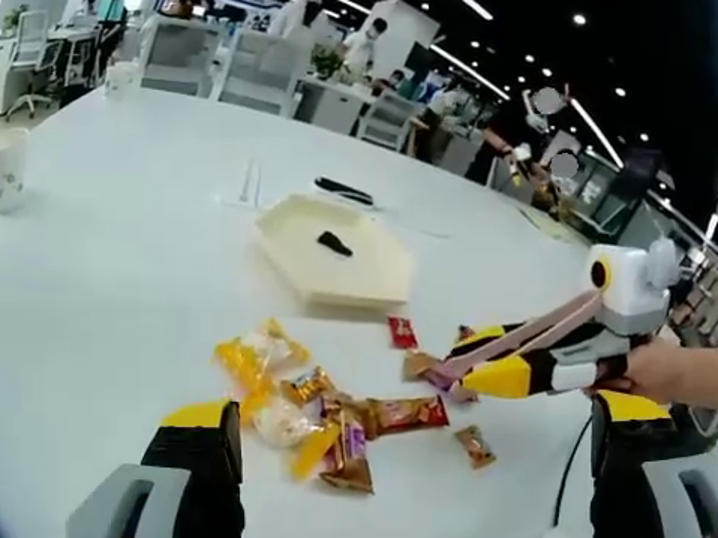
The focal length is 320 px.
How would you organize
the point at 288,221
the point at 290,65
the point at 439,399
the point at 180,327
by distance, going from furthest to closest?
the point at 290,65
the point at 288,221
the point at 439,399
the point at 180,327

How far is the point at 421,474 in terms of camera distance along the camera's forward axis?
213 mm

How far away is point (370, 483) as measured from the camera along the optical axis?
18.8cm

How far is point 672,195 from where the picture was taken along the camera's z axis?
3.434 meters

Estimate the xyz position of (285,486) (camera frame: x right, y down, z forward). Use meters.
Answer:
(-0.055, 0.144, 0.173)

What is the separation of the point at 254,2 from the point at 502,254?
21.557 ft

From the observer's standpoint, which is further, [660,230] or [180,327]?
[660,230]

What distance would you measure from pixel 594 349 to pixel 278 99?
1.835 m

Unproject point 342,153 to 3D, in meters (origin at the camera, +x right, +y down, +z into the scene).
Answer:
(-0.051, -0.312, 0.828)

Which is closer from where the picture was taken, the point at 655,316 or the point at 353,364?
the point at 655,316

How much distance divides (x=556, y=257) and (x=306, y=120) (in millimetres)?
2433

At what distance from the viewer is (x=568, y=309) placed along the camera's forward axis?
0.213 meters

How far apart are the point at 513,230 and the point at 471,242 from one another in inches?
14.59

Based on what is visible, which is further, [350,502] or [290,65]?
[290,65]

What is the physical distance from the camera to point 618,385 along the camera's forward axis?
194mm

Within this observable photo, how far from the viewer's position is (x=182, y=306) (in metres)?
0.255

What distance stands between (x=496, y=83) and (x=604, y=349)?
5.678 meters

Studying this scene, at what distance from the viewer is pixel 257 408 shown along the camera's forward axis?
20.4cm

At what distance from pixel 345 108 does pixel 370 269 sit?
2.570 meters

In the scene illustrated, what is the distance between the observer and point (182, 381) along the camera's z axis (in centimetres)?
20.2

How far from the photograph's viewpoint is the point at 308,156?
69.3 centimetres

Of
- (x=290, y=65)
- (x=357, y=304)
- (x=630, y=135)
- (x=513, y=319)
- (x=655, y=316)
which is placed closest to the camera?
(x=655, y=316)

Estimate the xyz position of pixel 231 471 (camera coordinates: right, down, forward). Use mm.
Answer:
(-40, 59, 74)
